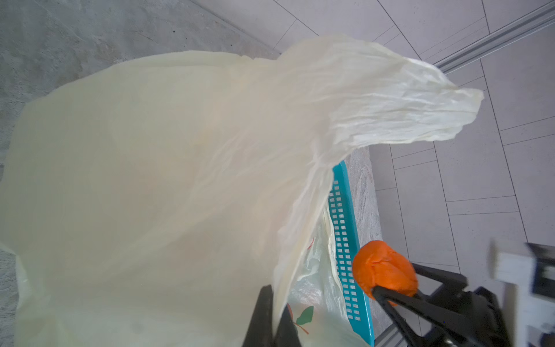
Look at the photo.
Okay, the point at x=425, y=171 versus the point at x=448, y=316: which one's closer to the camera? The point at x=448, y=316.
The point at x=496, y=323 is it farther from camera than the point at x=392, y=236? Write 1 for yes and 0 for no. 0
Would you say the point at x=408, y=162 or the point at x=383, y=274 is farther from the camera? The point at x=408, y=162.
